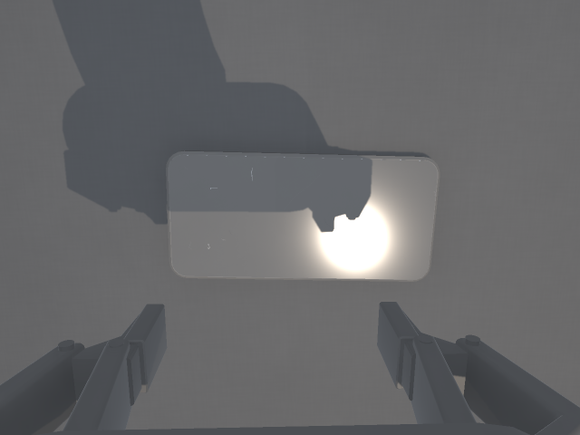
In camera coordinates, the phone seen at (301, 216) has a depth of 10 inches.
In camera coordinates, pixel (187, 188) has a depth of 10 inches.
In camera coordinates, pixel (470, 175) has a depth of 10 inches.
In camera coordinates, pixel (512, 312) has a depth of 11 inches.
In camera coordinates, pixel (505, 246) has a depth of 11 inches.
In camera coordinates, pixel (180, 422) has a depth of 11 inches.
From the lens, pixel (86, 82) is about 10 inches away.
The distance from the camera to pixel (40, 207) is 10 inches.
